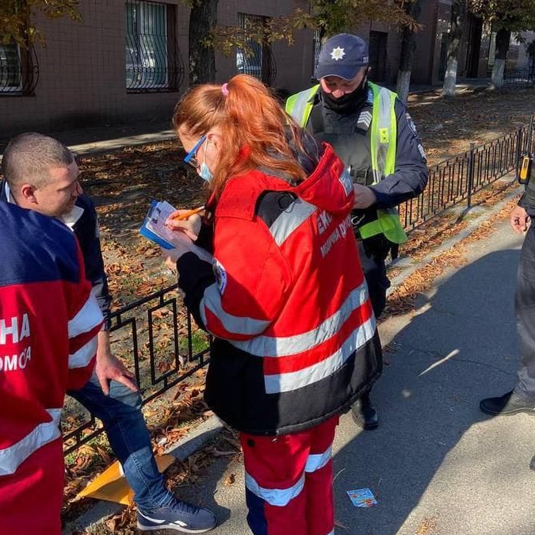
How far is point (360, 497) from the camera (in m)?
3.252
